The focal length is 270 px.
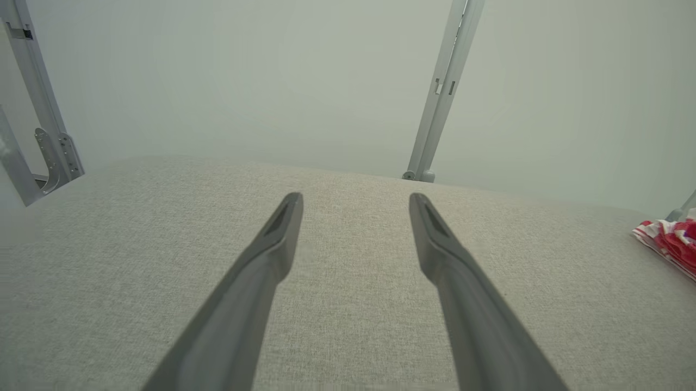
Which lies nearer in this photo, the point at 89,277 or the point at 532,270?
the point at 89,277

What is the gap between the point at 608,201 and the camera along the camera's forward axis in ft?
2.834

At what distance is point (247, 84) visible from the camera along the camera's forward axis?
669 mm

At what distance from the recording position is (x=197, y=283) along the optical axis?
0.731 feet

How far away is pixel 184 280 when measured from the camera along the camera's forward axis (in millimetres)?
223

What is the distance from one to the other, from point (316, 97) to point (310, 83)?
0.037m

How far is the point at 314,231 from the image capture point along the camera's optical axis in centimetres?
29.5

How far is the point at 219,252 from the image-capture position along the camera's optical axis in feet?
0.835

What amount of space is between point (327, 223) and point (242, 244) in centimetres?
9.5

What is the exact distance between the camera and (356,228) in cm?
31.0

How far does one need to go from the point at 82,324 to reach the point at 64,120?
2.750 ft

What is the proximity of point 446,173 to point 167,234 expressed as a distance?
740 millimetres

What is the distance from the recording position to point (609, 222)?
43.0 centimetres

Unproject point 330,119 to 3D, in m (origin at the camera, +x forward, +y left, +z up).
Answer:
(0.717, 0.045, 0.183)

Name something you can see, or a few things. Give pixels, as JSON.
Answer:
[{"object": "garment", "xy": [672, 241]}]

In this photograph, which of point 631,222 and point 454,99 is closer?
point 631,222

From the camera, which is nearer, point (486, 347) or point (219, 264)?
point (486, 347)

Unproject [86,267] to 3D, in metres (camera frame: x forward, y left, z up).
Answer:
(0.222, 0.231, -0.072)
